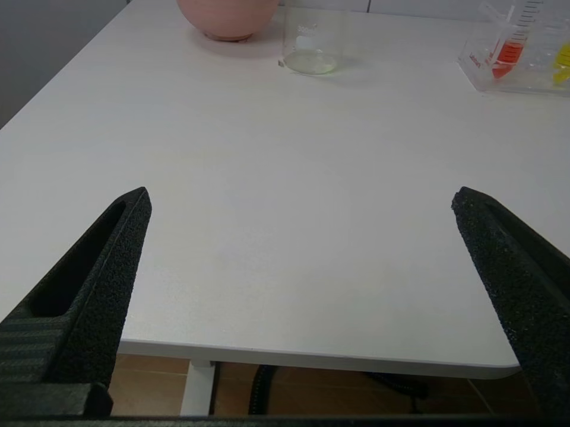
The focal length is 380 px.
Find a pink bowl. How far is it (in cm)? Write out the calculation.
Location: (228, 19)
Edge pixels: (188, 20), (269, 20)
Apparent size = 269 - 188 = 81 px
True size: about 10.6 cm
Depth = focal length * true size / apparent size = 380 * 10.6 / 81 = 49.7 cm
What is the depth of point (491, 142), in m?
0.374
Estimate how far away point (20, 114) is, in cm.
36.3
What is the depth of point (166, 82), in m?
0.413
